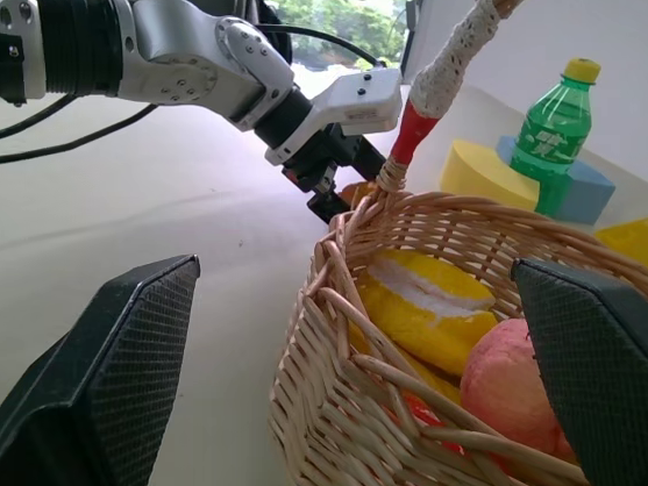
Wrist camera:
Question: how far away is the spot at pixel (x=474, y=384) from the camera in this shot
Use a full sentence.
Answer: The distance from the camera to the spot at pixel (x=474, y=384) is 0.198m.

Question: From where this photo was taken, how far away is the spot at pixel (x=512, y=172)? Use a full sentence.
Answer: The camera is separated from the spot at pixel (x=512, y=172) by 0.464m.

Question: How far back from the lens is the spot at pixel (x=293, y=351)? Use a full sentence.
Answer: The distance between the lens and the spot at pixel (x=293, y=351) is 0.191m.

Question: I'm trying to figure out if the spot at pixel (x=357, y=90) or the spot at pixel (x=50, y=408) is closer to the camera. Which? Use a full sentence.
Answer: Between the spot at pixel (x=50, y=408) and the spot at pixel (x=357, y=90), the nearer to the camera turns out to be the spot at pixel (x=50, y=408).

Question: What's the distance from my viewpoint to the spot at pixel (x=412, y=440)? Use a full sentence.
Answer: The range from the camera to the spot at pixel (x=412, y=440) is 0.137m.

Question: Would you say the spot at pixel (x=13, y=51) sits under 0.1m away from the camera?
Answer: no

